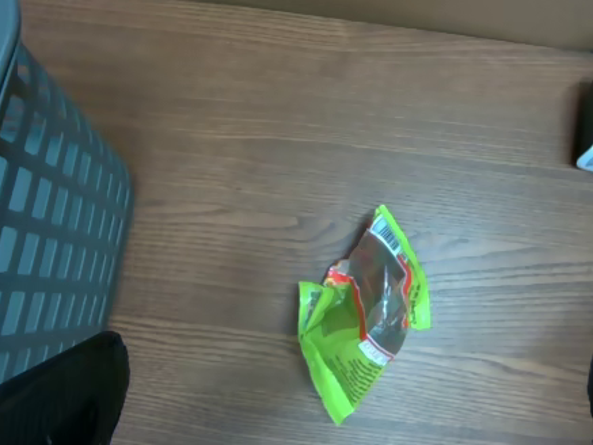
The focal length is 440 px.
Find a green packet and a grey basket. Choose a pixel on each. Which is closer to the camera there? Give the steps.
Green packet: pixel (361, 308), depth ~ 40.5 cm
Grey basket: pixel (23, 182), depth ~ 27.4 cm
Compare the depths: 27.4 < 40.5
Closer to the camera: grey basket
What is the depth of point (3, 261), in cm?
26.3
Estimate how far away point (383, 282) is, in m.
0.409
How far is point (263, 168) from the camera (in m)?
0.494
